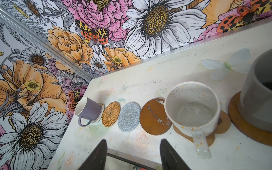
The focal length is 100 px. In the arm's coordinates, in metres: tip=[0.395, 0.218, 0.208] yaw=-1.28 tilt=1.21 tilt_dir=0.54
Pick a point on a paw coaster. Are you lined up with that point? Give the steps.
Paw coaster: pixel (224, 122)
Where the gripper would land if it went straight down: (178, 158)
Offset right in the image: about 0.114 m
Offset up in the image: about 0.057 m
Image right, in the arm's axes = (cos(yaw), sin(yaw)) = (cos(-1.28), sin(-1.28)) = (0.287, -0.958)
Image up, in the arm's axes = (-sin(yaw), cos(yaw)) = (0.958, 0.287)
Move = offset right * image right + offset up * image up = 0.114 * (0.287, -0.958) + 0.057 * (0.958, 0.287) = (0.087, -0.093) m
New position = tip + move = (0.395, 0.218) + (0.087, -0.093) = (0.482, 0.125) m
Length of the move = sqrt(0.087^2 + (-0.093)^2) = 0.127 m
Lined up (within 0.02 m)? 0.127 >= 0.02, so no
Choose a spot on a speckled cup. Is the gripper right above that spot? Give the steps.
Speckled cup: pixel (192, 106)
Where the gripper would land if it went straight down: (178, 158)
Offset right in the image: about 0.069 m
Offset up in the image: about 0.102 m
Image right, in the arm's axes = (cos(yaw), sin(yaw)) = (cos(-1.28), sin(-1.28)) = (0.287, -0.958)
Image up, in the arm's axes = (-sin(yaw), cos(yaw)) = (0.958, 0.287)
Move = offset right * image right + offset up * image up = 0.069 * (0.287, -0.958) + 0.102 * (0.958, 0.287) = (0.118, -0.037) m
New position = tip + move = (0.395, 0.218) + (0.118, -0.037) = (0.513, 0.181) m
Length of the move = sqrt(0.118^2 + (-0.037)^2) = 0.124 m
Lined up (within 0.02 m)? 0.124 >= 0.02, so no
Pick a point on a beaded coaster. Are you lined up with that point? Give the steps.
Beaded coaster: pixel (100, 116)
Where the gripper would land if it went straight down: (178, 158)
Offset right in the image: about -0.308 m
Offset up in the image: about 0.173 m
Image right, in the arm's axes = (cos(yaw), sin(yaw)) = (cos(-1.28), sin(-1.28)) = (0.287, -0.958)
Image up, in the arm's axes = (-sin(yaw), cos(yaw)) = (0.958, 0.287)
Move = offset right * image right + offset up * image up = -0.308 * (0.287, -0.958) + 0.173 * (0.958, 0.287) = (0.077, 0.345) m
New position = tip + move = (0.395, 0.218) + (0.077, 0.345) = (0.472, 0.563) m
Length of the move = sqrt(0.077^2 + 0.345^2) = 0.353 m
Lined up (within 0.02 m)? 0.353 >= 0.02, so no
